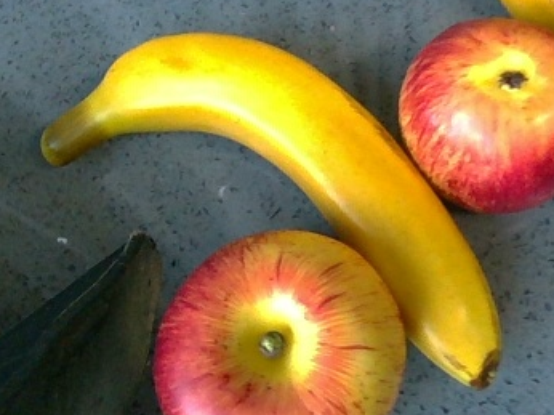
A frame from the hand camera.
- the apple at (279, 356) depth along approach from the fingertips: 4.2 centimetres
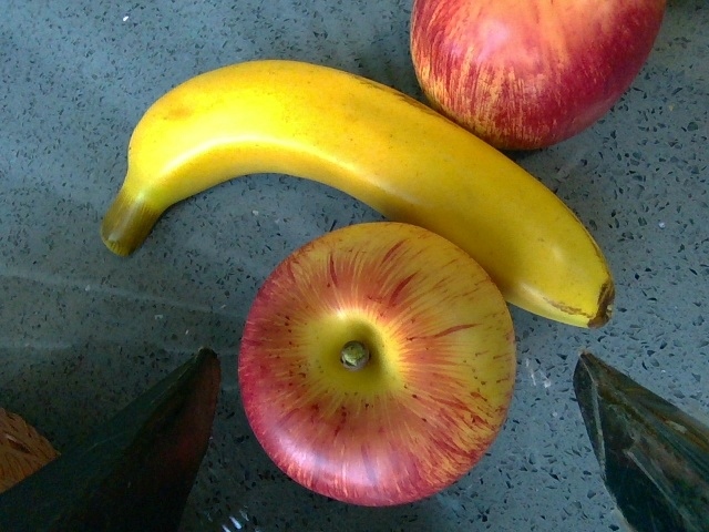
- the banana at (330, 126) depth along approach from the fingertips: 6.9 centimetres
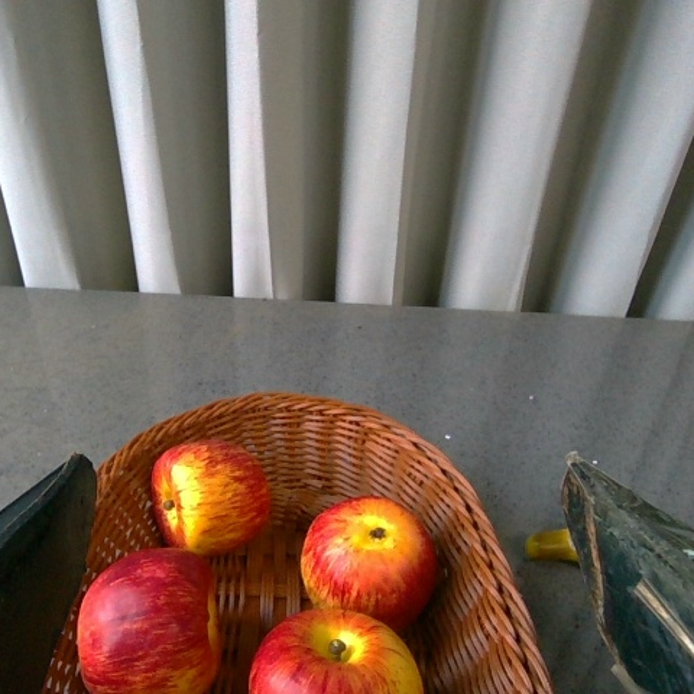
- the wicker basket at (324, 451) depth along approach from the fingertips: 23.4 centimetres
